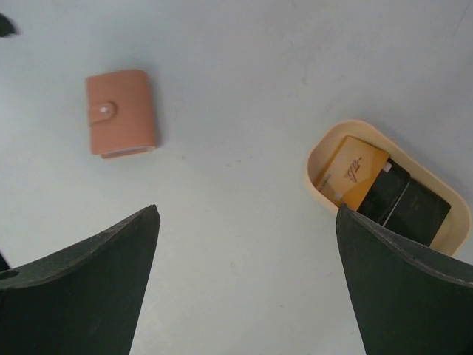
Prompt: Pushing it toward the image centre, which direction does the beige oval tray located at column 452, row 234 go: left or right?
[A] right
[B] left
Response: [B]

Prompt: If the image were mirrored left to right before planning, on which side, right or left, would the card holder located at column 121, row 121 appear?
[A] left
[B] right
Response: [B]

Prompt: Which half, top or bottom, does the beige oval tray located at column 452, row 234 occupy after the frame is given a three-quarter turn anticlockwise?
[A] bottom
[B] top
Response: [A]

